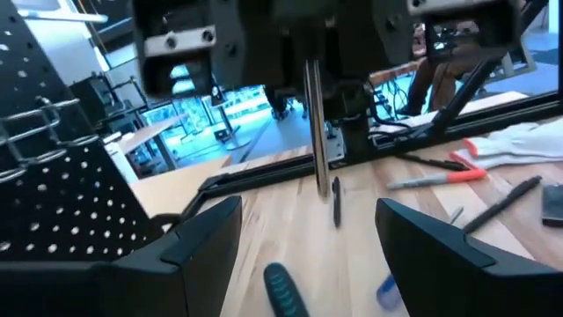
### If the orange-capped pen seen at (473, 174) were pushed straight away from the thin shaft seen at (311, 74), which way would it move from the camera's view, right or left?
right

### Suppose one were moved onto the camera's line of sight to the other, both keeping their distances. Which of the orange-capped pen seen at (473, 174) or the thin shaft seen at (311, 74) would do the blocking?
the thin shaft

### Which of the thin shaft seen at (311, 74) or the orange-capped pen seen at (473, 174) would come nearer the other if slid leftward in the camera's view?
the orange-capped pen

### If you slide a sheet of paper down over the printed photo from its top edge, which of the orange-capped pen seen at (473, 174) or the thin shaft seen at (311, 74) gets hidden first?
the thin shaft

